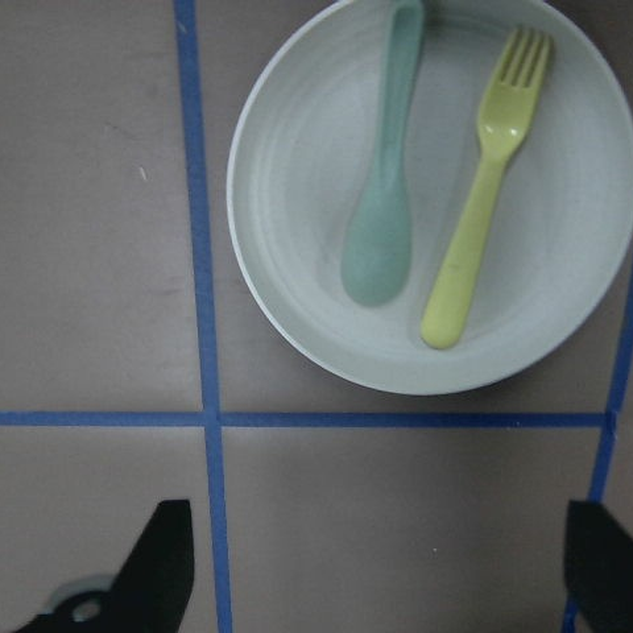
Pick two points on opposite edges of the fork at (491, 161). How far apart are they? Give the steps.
Actual span ≈ 16.2 cm
Edges: (436, 347), (531, 29)
Span in pixels = √((531 − 436)² + (347 − 29)²) = 332 px
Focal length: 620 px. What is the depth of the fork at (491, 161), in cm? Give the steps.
Distance from the camera = focal length × actual span / span in pixels = 620 × 16.2 / 332 = 30.3 cm
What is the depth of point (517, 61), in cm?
28.5
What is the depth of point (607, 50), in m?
0.30
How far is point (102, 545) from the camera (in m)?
0.40
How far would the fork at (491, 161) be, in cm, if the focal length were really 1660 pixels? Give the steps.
Distance from the camera = focal length × actual span / span in pixels = 1660 × 16.2 / 332 = 81.0 cm
